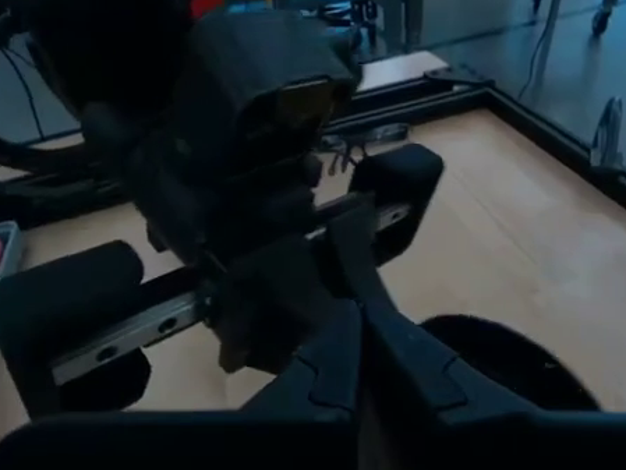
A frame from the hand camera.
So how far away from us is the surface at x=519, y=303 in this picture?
31.1 cm.
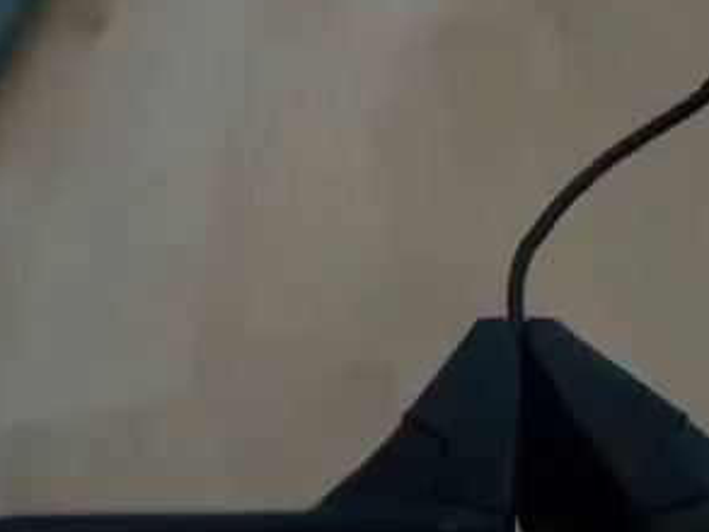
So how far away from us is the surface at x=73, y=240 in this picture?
19.8 cm.
